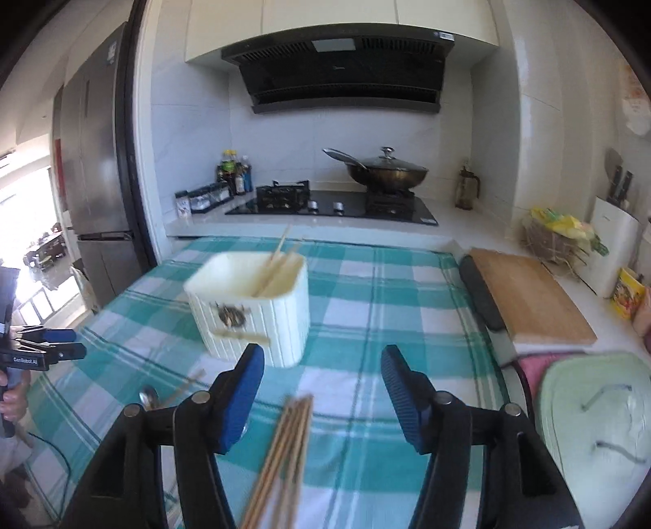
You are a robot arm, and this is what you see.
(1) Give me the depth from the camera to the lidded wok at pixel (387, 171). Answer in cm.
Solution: 74.7
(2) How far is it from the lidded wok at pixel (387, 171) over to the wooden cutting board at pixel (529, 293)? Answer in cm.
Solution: 58.1
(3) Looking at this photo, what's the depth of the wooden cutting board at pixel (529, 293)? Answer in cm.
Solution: 34.7
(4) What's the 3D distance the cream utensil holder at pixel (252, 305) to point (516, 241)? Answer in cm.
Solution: 80.0
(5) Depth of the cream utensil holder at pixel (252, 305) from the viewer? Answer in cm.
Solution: 29.1
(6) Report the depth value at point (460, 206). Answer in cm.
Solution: 97.1
